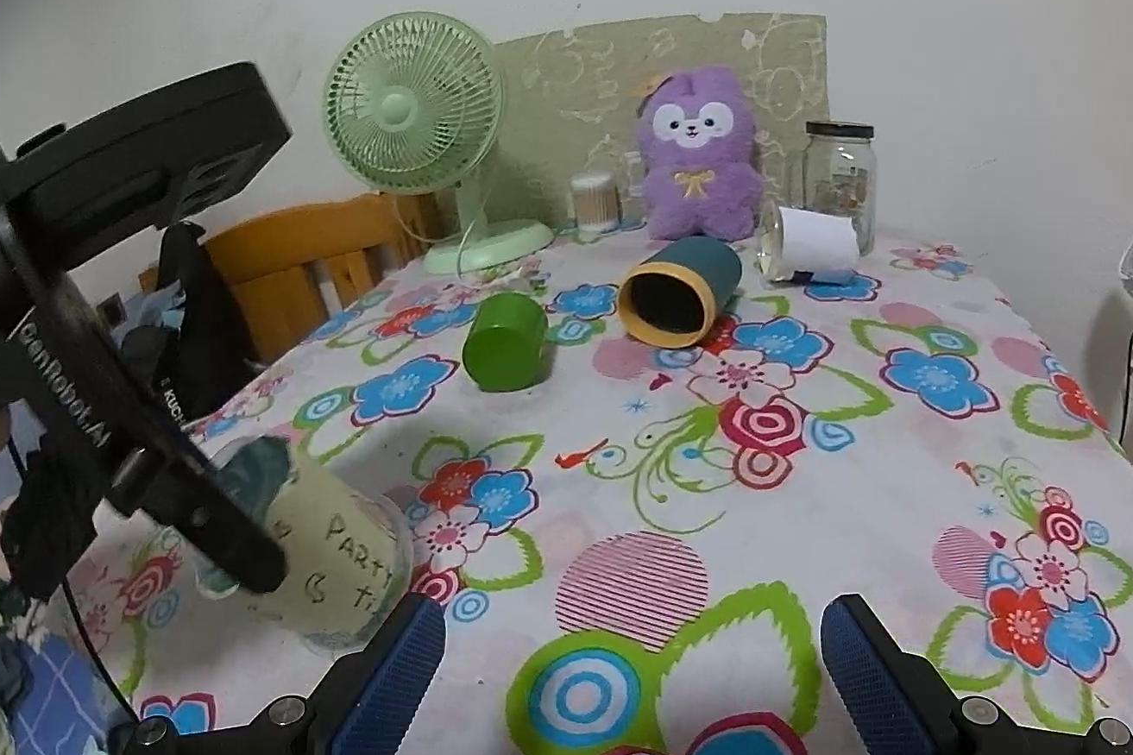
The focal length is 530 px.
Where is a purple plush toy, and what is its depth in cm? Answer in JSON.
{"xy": [695, 133], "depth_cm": 50.5}
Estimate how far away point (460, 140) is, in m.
0.466
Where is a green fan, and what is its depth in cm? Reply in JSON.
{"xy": [412, 94], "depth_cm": 41.3}
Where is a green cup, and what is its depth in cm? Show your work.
Location: (504, 347)
Edge pixels: (497, 391), (512, 292)
Size in pixels = √((512 - 497)² + (391 - 292)²) = 100 px
Physical size ≈ 6.5 cm
Distance from the camera = focal length × physical size / size in pixels = 530 × 6.5 / 100 = 34.5 cm
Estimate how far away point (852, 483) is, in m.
0.231
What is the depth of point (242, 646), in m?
0.186
